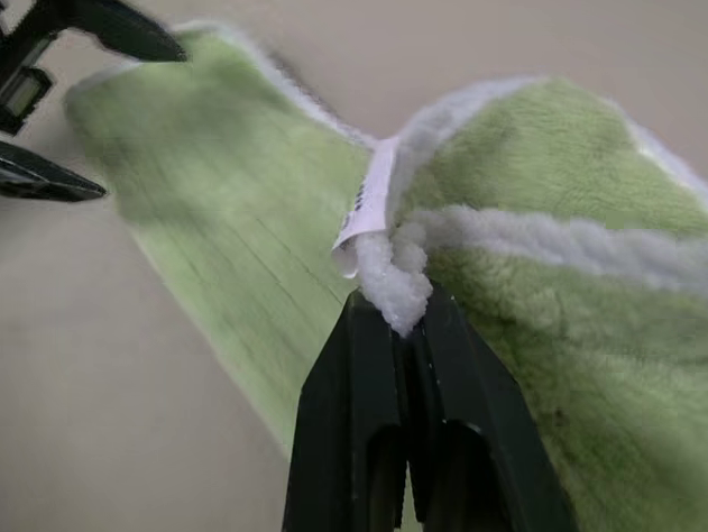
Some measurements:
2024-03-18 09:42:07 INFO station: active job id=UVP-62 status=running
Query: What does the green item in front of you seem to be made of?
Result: It seems to be made of soft, fuzzy fabric.
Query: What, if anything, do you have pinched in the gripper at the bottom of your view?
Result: I'm pinching the white edging of a green cloth.
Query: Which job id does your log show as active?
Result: UVP-62
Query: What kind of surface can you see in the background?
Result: A plain, light greyish-beige surface
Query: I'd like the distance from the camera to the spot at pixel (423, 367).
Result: 6.7 cm
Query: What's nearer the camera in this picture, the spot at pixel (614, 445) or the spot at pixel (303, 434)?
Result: the spot at pixel (303, 434)
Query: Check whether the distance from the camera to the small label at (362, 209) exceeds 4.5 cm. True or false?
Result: true
